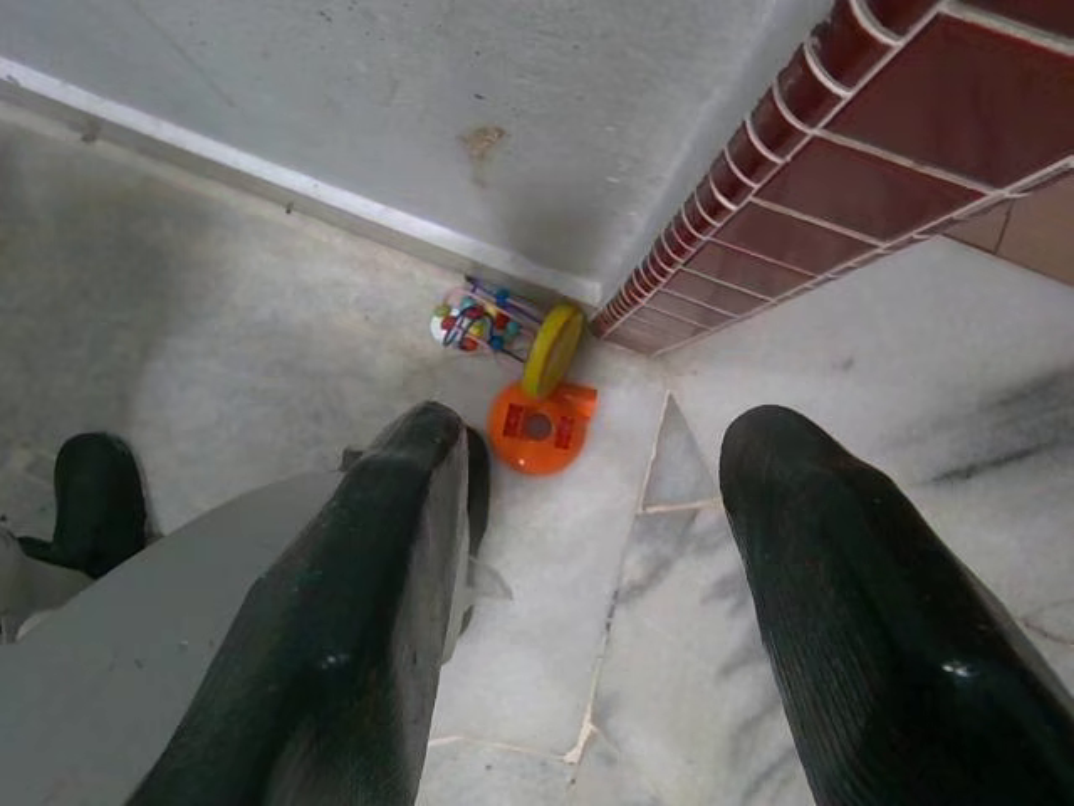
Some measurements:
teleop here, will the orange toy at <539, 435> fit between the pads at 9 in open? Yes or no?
yes
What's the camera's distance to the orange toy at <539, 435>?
Depth: 0.627 m.
